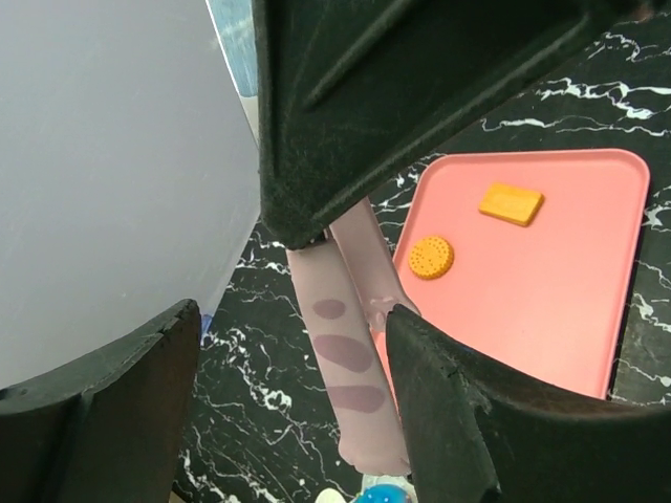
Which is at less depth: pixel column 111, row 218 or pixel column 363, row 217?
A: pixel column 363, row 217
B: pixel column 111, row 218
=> A
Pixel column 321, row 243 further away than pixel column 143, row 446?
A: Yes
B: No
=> A
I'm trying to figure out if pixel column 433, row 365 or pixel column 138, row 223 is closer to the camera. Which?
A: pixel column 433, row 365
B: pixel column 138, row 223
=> A
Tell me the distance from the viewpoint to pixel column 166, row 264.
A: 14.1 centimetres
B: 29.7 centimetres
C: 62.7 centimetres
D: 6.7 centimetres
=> C
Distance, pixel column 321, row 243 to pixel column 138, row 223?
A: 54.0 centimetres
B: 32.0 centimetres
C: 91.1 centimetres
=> A
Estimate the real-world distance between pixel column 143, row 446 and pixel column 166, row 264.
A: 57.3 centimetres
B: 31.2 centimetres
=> A
